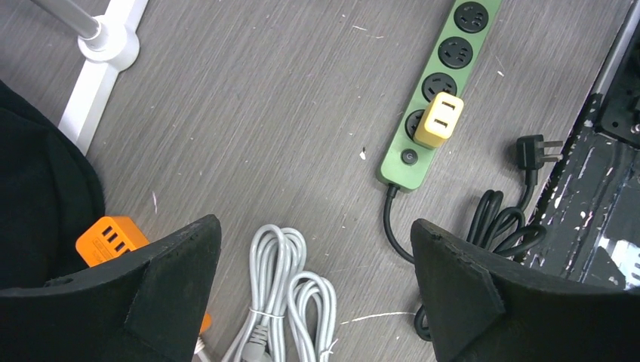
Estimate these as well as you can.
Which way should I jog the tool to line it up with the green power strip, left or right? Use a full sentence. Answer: Horizontally, the green power strip is offset from the gripper to the right.
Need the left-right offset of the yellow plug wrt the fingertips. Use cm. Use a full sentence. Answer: The horizontal offset in the image from the tool tip to the yellow plug is 11.0 cm to the right.
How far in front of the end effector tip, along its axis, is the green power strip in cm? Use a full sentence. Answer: Ignoring sideways offset, the green power strip is ahead of the fingertips along the tool axis by 14.8 cm.
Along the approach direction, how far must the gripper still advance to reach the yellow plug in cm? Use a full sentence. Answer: The remaining forward travel before the fingers are even with the yellow plug is 14.8 cm.
